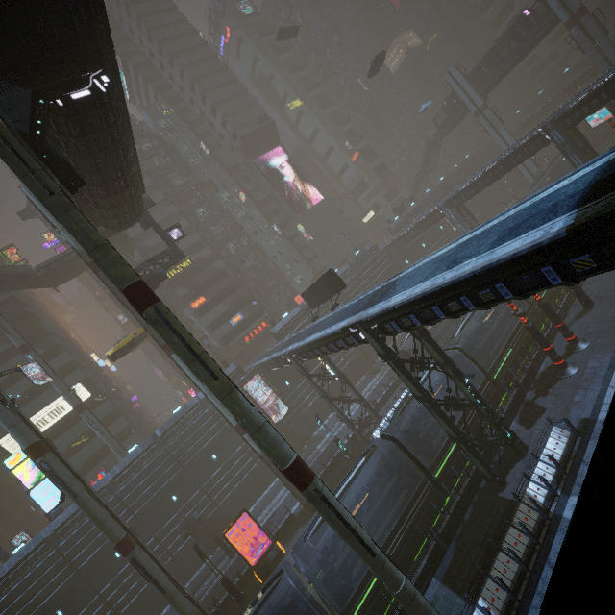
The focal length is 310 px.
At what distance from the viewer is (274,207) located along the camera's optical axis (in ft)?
209

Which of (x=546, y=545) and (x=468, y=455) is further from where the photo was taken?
(x=468, y=455)

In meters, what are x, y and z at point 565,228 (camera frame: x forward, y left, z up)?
(6.64, -5.57, 1.71)

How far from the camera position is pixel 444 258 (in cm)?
1264

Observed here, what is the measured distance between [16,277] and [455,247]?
4913 centimetres

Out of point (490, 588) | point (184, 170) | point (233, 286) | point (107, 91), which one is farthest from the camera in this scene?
point (184, 170)

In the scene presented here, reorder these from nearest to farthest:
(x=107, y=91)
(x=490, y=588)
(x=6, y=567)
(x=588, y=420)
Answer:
(x=490, y=588) < (x=107, y=91) < (x=588, y=420) < (x=6, y=567)

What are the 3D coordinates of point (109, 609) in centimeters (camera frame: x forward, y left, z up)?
(2958, 1909, -2907)

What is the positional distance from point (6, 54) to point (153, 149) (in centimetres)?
4867

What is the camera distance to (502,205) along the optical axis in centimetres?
6781

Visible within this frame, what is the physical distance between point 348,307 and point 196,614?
24.3 m

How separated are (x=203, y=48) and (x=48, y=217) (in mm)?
56331

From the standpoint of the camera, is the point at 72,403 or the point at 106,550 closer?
the point at 106,550

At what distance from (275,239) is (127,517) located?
153 feet

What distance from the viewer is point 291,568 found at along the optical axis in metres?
22.9

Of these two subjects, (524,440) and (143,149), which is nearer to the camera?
(524,440)

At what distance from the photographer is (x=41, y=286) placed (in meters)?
41.9

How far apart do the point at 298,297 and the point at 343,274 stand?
12.6 m

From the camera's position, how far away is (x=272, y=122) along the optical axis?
61.7 metres

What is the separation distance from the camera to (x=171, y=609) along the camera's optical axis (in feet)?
98.5

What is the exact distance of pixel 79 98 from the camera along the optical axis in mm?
13961

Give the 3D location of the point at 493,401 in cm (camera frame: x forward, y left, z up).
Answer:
(2139, -1293, -652)

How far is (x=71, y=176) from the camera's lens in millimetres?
12383
